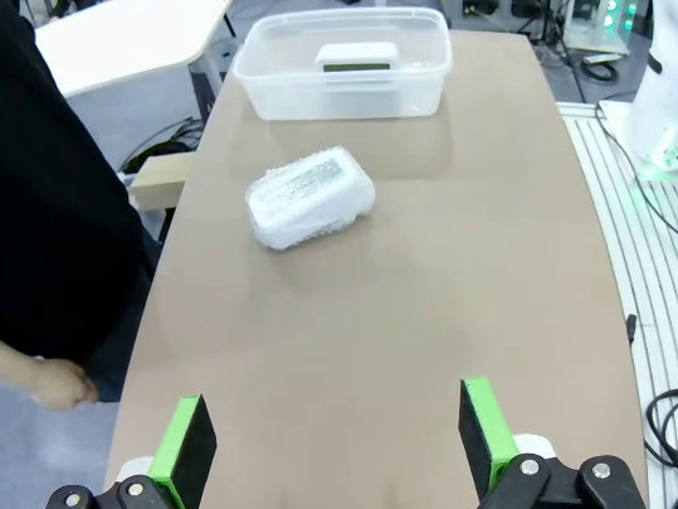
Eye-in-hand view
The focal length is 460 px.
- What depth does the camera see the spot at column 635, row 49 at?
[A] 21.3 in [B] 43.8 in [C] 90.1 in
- [C] 90.1 in
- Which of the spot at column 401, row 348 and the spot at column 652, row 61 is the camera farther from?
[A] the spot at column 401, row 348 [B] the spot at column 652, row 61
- [B] the spot at column 652, row 61
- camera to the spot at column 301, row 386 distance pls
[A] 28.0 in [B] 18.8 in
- [B] 18.8 in
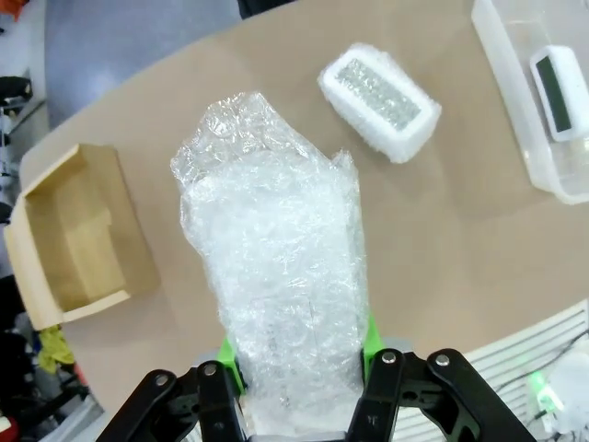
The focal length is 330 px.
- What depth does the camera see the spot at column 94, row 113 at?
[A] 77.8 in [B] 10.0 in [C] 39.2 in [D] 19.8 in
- [D] 19.8 in
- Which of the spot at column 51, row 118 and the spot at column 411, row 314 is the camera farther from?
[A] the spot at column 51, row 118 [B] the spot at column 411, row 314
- [A] the spot at column 51, row 118
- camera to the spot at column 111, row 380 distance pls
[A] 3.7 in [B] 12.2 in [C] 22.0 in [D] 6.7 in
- [C] 22.0 in
